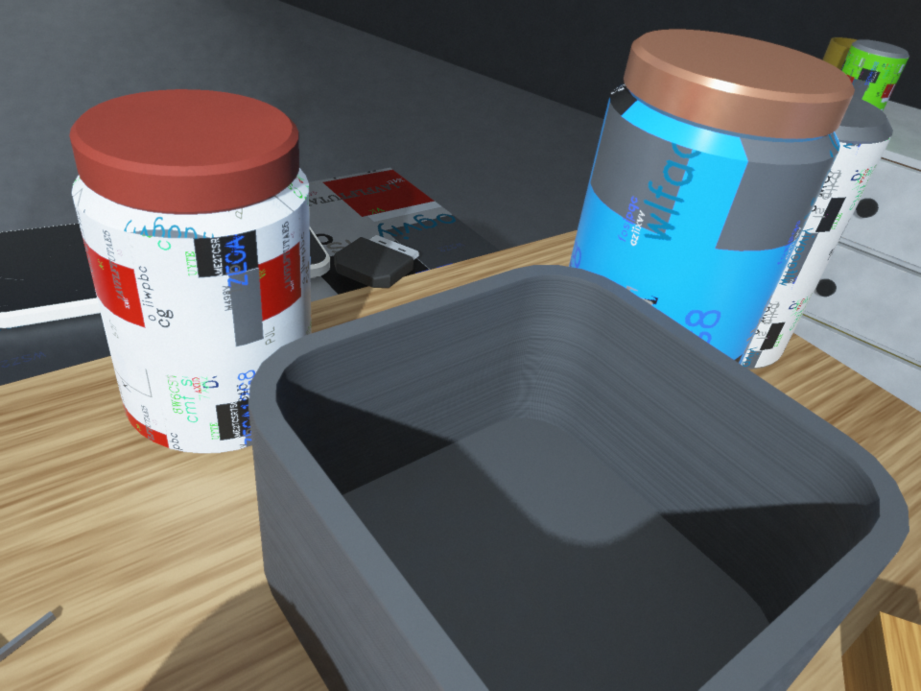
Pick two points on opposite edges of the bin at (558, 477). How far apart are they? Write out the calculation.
Actual span ~ 17.1 cm
Opposite edges: (255, 477), (892, 477)
Span in the image = 892 - 255 = 637 px
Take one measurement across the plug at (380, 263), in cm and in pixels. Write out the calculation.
Actual span ~ 3.7 cm
Opposite edges: (343, 248), (405, 273)
Span in the image = sqrt((405 - 343)**2 + (273 - 248)**2) = 67 px
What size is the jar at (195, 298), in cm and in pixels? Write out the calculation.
Actual span ~ 12.6 cm
Opposite edges: (185, 89), (203, 452)
Span in the image = sqrt((203 - 185)**2 + (452 - 89)**2) = 363 px
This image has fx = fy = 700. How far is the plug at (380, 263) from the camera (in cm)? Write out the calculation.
Distance from the camera = focal length * actual span / span in the image = 700 * 3.7 / 67 = 38.7 cm
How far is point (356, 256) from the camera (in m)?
0.370
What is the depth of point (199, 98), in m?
0.236
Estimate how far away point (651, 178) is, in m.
0.230
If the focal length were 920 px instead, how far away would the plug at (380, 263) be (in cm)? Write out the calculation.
Distance from the camera = focal length * actual span / span in the image = 920 * 3.7 / 67 = 50.8 cm
